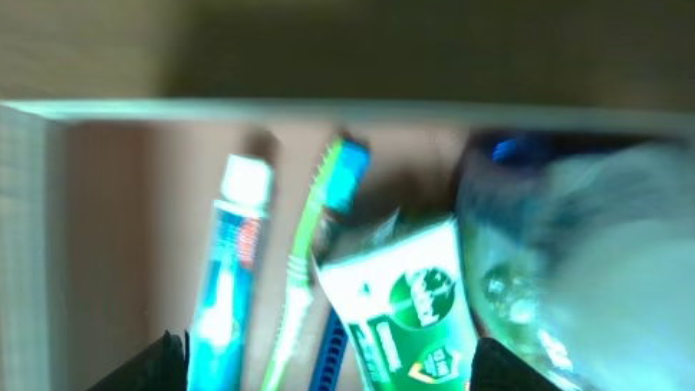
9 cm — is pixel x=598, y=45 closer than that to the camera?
No
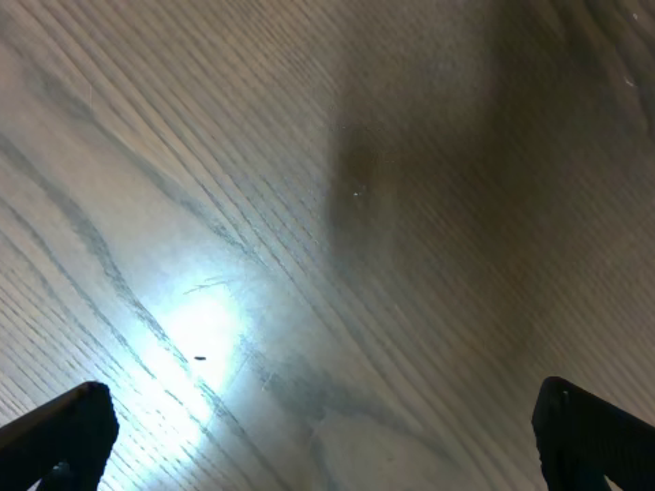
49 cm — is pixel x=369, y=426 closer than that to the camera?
Yes
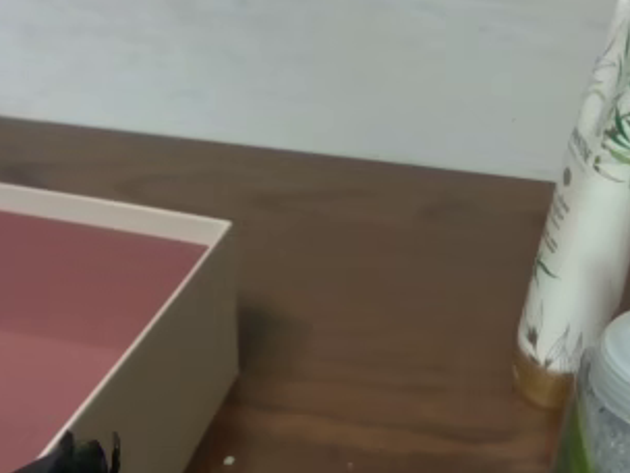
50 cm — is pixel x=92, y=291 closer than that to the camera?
Yes
